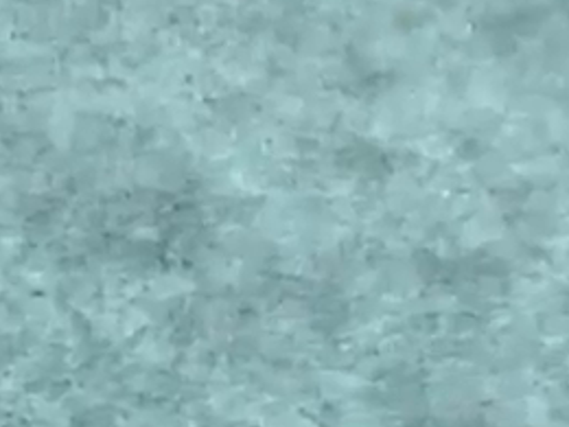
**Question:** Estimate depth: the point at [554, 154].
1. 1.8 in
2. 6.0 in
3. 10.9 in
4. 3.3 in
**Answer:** 2

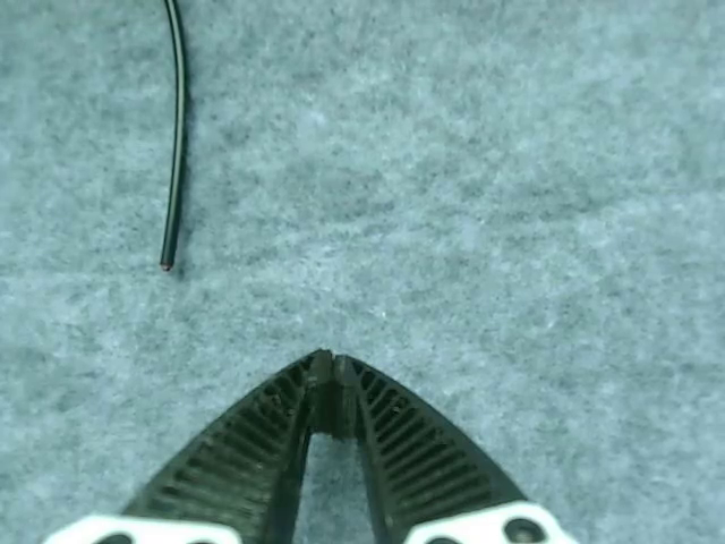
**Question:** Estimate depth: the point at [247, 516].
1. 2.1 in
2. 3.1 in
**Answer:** 2

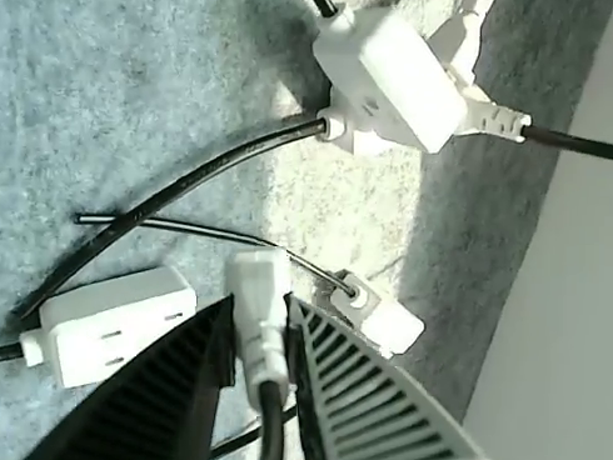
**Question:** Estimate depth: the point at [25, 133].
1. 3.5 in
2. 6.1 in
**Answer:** 2

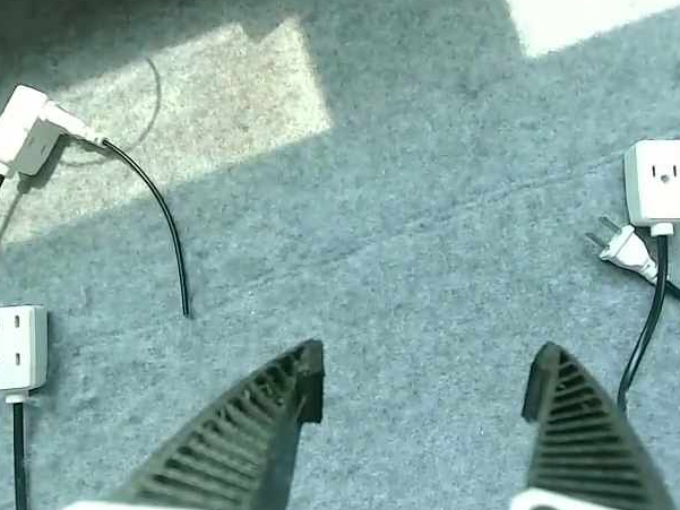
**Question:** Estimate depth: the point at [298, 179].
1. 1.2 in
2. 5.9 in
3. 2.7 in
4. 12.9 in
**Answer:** 4

